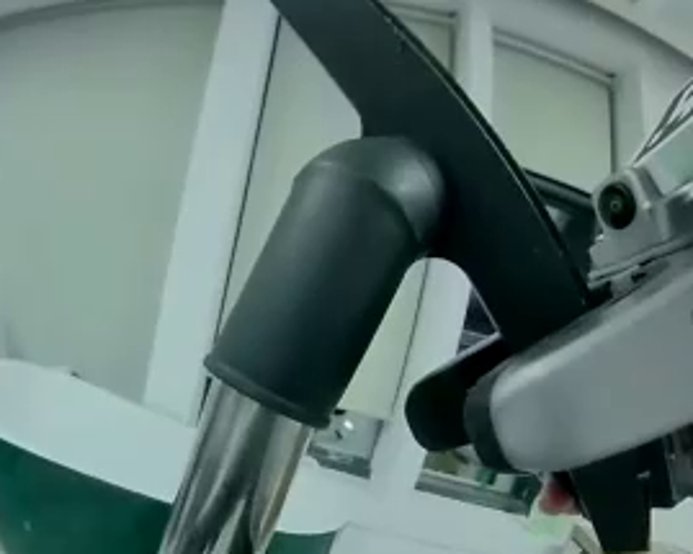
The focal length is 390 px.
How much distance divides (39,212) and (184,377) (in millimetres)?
1114

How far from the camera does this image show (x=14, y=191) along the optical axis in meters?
1.493

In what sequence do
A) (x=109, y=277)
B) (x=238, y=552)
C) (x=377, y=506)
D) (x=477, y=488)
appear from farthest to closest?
(x=477, y=488) → (x=109, y=277) → (x=377, y=506) → (x=238, y=552)

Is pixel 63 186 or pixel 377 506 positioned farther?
pixel 63 186

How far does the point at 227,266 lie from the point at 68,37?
1.601 m

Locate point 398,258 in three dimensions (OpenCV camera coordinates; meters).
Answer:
(0.015, -0.005, 0.120)

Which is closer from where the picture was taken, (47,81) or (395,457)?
(395,457)

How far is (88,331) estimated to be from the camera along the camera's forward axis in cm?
144.9

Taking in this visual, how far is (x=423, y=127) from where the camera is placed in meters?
0.115

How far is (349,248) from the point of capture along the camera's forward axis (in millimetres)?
111

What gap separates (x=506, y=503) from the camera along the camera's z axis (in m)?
1.668

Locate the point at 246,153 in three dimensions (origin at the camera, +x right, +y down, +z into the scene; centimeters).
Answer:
(-37.7, -51.2, 158.0)

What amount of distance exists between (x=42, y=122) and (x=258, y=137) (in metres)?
1.114

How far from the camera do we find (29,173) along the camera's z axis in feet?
4.987

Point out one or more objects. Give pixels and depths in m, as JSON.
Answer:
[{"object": "black elbow", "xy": [331, 269], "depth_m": 0.109}, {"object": "chrome wand", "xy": [184, 552], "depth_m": 0.086}]

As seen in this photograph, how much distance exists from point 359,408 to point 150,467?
2.851 ft

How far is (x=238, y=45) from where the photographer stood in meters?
1.596

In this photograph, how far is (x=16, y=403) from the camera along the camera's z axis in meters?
0.874
